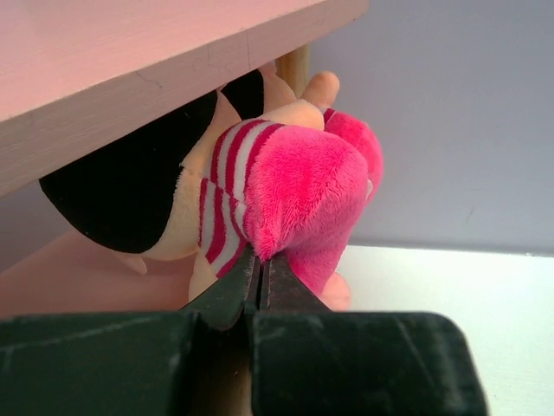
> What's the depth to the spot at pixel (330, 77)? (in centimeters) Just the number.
23.1
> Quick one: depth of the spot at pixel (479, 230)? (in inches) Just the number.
19.3
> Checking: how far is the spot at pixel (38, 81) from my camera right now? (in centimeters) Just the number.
8.9
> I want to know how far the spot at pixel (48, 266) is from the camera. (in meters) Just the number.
0.264
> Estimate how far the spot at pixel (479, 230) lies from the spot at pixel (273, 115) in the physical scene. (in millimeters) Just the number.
449
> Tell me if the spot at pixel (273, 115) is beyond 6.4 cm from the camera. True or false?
True
